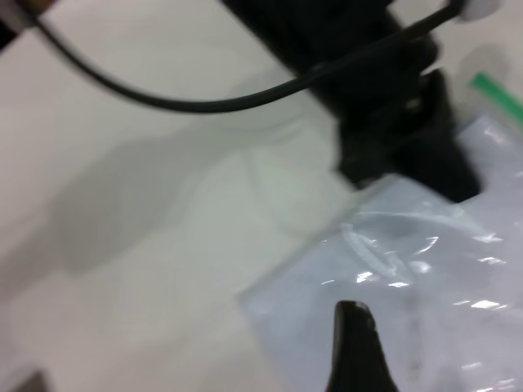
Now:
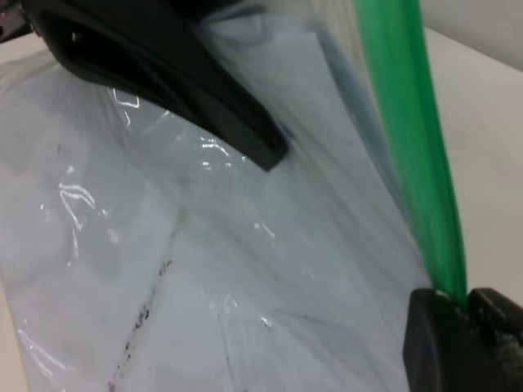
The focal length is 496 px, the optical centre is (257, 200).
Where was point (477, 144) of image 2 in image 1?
out of view
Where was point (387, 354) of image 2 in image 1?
out of view
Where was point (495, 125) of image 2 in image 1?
out of view
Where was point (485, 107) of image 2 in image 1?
out of view
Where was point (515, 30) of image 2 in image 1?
out of view
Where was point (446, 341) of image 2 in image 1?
on the gripper
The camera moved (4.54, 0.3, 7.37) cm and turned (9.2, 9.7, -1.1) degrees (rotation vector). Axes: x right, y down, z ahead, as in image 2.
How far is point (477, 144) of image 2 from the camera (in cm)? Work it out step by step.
Match in image 1: out of view, so can't triangulate
Depth ~ 29.2 cm
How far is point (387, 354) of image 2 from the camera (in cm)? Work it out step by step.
Match in image 1: out of view, so can't triangulate
Depth ~ 25.0 cm
